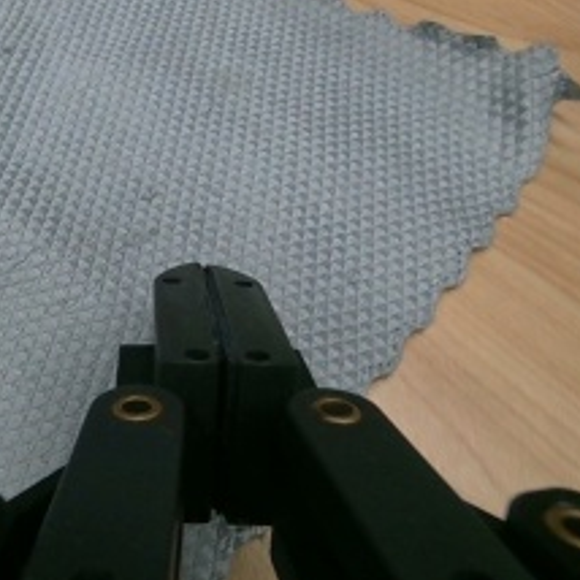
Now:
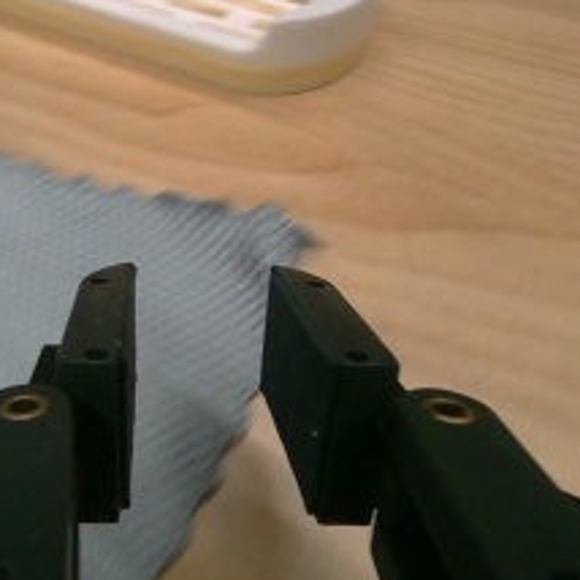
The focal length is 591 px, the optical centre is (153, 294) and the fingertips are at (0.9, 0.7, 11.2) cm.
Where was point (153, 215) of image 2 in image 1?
[411, 42]
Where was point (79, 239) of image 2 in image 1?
[335, 50]
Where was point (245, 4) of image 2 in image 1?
out of view
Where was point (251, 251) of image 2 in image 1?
[514, 91]
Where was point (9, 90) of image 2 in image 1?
out of view
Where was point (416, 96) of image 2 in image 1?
out of view
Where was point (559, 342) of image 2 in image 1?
out of view
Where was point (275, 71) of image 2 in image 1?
out of view
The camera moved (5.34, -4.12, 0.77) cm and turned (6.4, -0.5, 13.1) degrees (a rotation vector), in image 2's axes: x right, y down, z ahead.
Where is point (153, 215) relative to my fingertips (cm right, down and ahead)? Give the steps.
Same point in image 1: (411, 42)
Lens distortion: small
With the camera's turn undone = (411, 42) rotated by (-6.4, 0.5, -13.1) degrees = (351, 66)
Shift in x = 351 − 153 = 198 px
Pixels from centre = 351 − 153 = 198 px
Depth = (focal length × move right − pixels from centre × move ahead) / shift = (591 × 5.34 − 198 × 0.77) / 198 = (3155.94 − 152.46) / 198 = 3003.48 / 198 = 15.2 cm
Right of the camera = (x − centre x) × depth / focal length = (153 − 153) × 15.2 / 591 = 0.0 cm
Down from the camera = (y − centre y) × depth / focal length = (215 − 294) × 15.2 / 591 = -2.0 cm
Offset = (right, down, depth) − fingertips = (0.0, -2.0, 15.2) − (0.9, 0.7, 11.2) = (-0.9, -2.7, 4.0) cm
Between the fingers? no
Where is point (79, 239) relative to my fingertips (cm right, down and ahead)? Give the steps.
Same point in image 1: (335, 50)
Lens distortion: small
With the camera's turn undone = (335, 50) rotated by (-6.4, 0.5, -13.1) degrees = (282, 90)
Shift in x = 282 − 79 = 203 px
Pixels from centre = 282 − 153 = 129 px
Depth = (focal length × move right − pixels from centre × move ahead) / shift = (591 × 5.34 − 129 × 0.77) / 203 = (3155.94 − 99.33) / 203 = 3056.61 / 203 = 15.1 cm
Right of the camera = (x − centre x) × depth / focal length = (79 − 153) × 15.1 / 591 = -1.9 cm
Down from the camera = (y − centre y) × depth / focal length = (239 − 294) × 15.1 / 591 = -1.4 cm
Offset = (right, down, depth) − fingertips = (-1.9, -1.4, 15.1) − (0.9, 0.7, 11.2) = (-2.8, -2.1, 3.9) cm
Between the fingers? no
